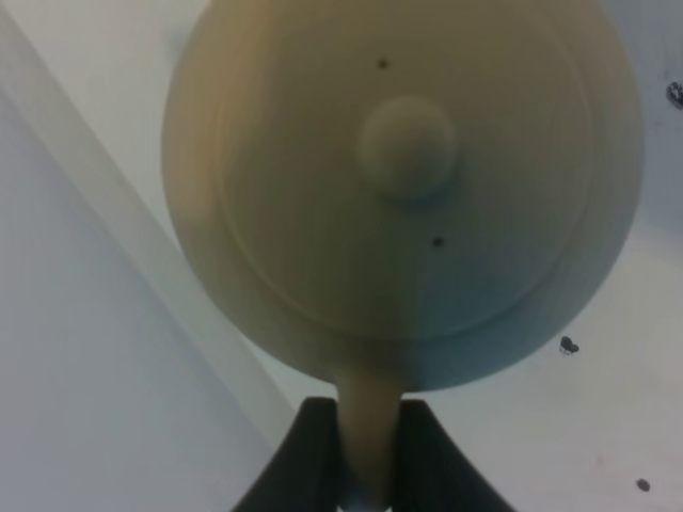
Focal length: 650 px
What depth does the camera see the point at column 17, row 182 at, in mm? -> Maybe 305 millimeters.
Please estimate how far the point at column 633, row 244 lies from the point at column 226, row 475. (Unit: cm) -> About 25.9 centimeters.
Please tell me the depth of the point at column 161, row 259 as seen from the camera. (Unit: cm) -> That's 32.7 centimeters.
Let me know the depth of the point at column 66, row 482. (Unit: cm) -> I'd estimate 33.5 centimeters.
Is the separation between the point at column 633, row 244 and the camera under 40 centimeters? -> Yes
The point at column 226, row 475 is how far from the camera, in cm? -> About 37.1 centimeters.
